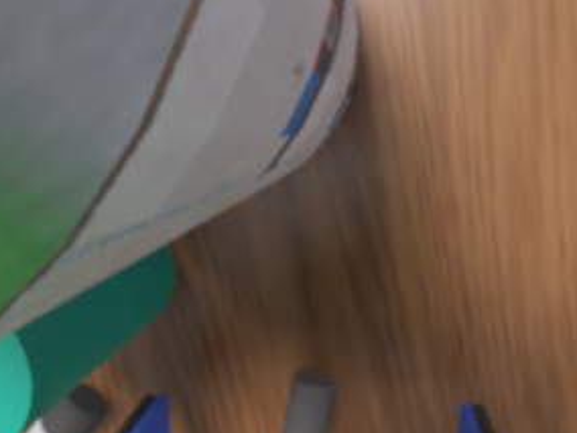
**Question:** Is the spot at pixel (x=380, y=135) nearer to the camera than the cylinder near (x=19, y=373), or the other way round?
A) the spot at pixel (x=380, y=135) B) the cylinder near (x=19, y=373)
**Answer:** B)

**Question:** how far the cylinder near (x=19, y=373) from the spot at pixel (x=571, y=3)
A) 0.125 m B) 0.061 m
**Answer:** A)

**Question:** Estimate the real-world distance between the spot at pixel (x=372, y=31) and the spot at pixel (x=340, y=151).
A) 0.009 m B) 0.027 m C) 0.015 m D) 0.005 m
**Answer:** B)

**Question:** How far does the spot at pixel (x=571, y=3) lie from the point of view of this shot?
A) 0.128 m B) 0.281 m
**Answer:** A)

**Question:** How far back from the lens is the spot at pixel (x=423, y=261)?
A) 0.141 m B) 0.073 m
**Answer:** A)

